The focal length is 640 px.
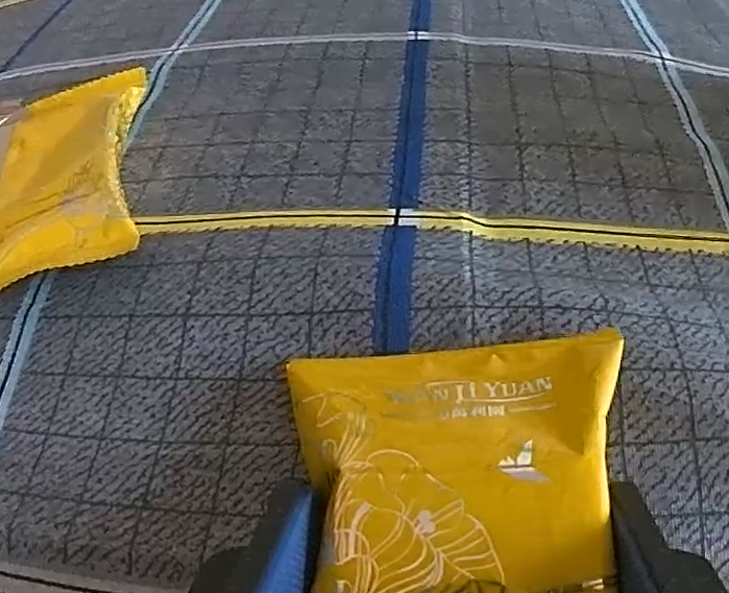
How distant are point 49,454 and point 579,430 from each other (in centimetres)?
12.0

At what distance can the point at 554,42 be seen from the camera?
244 millimetres

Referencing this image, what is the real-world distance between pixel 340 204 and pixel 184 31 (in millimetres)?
150

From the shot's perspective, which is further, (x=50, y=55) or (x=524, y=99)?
(x=50, y=55)

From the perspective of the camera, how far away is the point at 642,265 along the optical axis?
0.533 feet

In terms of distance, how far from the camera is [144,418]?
0.471ft

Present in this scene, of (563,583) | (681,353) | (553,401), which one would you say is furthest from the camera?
(681,353)

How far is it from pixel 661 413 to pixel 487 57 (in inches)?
6.33

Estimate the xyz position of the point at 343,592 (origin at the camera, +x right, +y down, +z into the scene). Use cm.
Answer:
(-0.5, 4.9, 10.0)

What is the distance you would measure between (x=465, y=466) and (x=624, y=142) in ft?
0.456

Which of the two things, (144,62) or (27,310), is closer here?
(27,310)

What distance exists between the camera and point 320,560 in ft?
0.343

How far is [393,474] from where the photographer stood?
112mm

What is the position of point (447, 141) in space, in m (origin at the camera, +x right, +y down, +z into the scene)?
(0.026, -0.050, 0.201)

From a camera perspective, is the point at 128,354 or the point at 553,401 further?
the point at 128,354

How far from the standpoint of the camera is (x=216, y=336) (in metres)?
0.157

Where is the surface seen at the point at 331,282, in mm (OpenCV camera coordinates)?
(-9, -4, 165)

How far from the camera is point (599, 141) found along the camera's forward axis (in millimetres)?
199

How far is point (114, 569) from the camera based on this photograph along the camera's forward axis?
12.0 cm

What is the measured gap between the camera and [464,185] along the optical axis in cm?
18.7

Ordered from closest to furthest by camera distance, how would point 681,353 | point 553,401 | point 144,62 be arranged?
point 553,401 → point 681,353 → point 144,62

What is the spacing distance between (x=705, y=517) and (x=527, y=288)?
72 mm

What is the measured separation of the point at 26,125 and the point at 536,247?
0.174 metres
